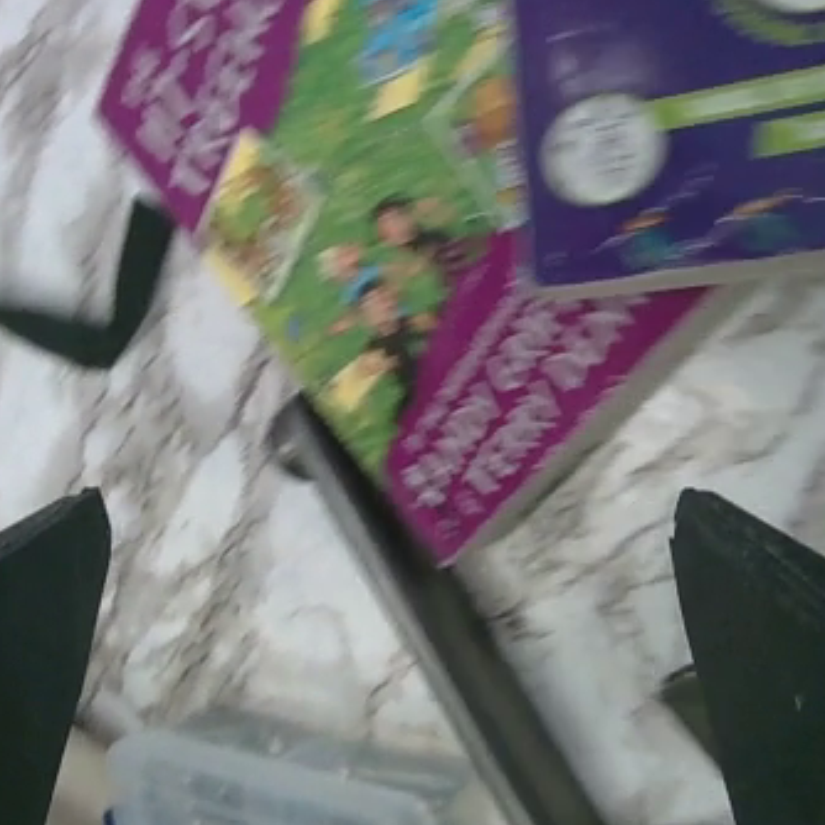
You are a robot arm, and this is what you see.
> How far must I translate sideways so my jaws align with the black strap?
A. 13.0 cm to the left
B. 13.0 cm to the right
A
> How far must I translate sideways so my jaws align with the book at column 309, row 95?
A. 2.6 cm to the right
B. 2.6 cm to the left
B
> Forward gap along the tool axis between gripper tips and the black strap?
A. 18.2 cm
B. 37.4 cm
A
> If we only count the gripper's forward direction, how far is the book at column 309, row 95 from the fingertips?
A. 7.2 cm
B. 15.8 cm
C. 4.9 cm
D. 10.7 cm
B
